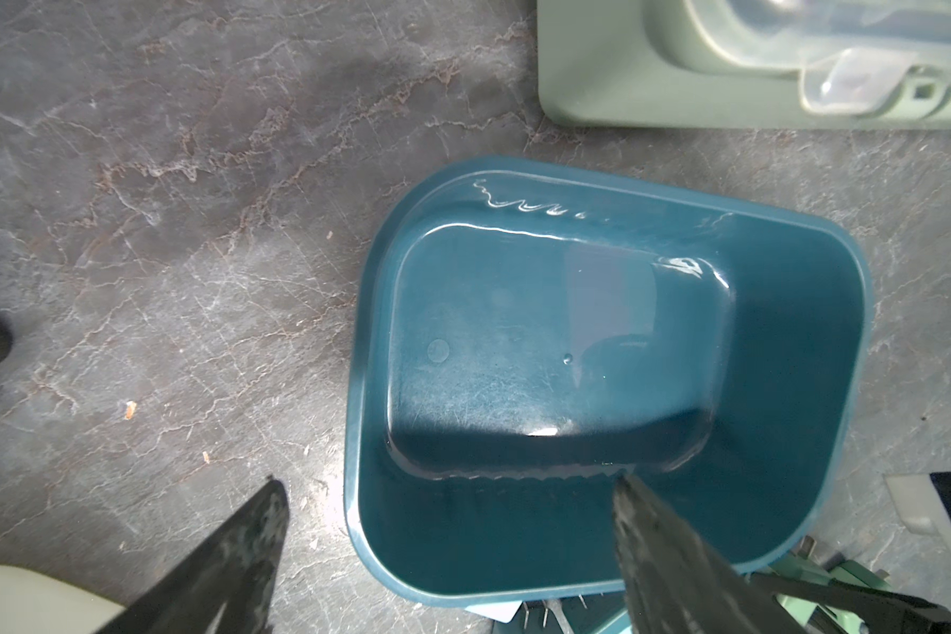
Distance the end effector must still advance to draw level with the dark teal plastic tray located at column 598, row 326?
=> 12.3 cm.
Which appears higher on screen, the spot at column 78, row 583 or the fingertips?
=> The fingertips.
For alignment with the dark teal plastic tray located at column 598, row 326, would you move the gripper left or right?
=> Right.
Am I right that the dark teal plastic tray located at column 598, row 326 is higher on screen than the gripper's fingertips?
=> Yes.
